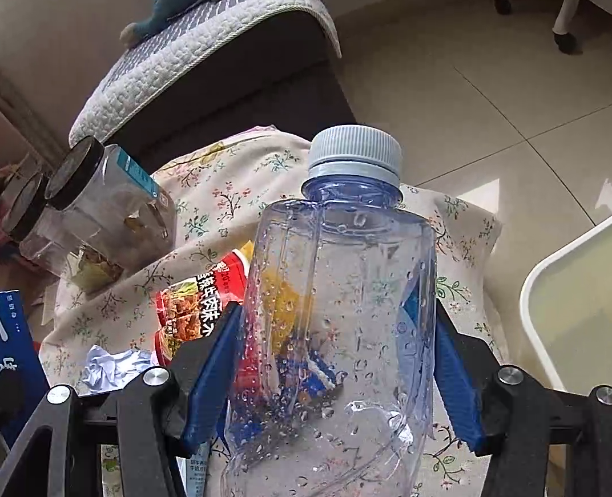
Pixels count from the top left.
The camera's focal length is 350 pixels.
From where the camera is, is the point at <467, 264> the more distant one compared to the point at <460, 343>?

yes

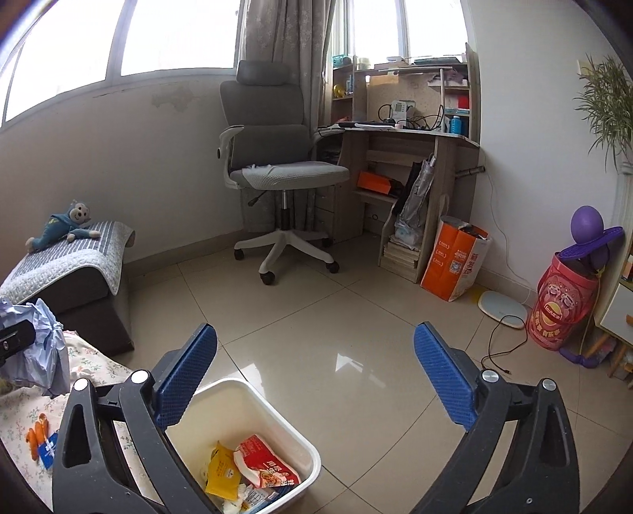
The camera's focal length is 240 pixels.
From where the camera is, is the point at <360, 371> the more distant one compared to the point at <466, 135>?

no

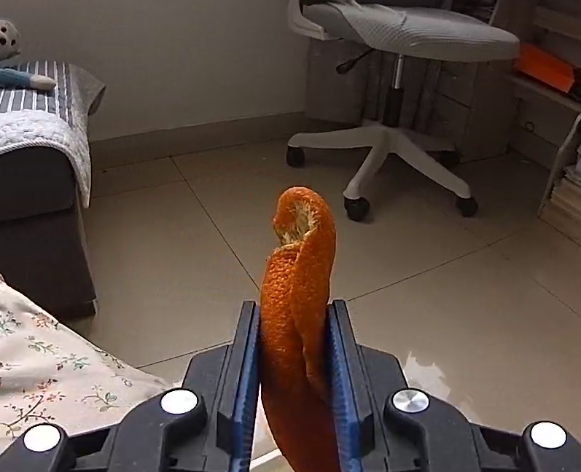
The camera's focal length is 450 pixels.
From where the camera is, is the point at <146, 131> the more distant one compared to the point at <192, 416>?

yes

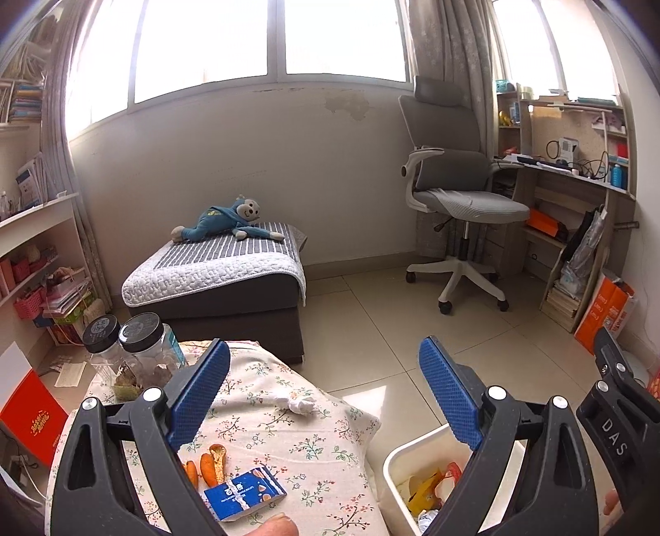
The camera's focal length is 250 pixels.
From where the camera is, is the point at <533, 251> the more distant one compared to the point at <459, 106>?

yes

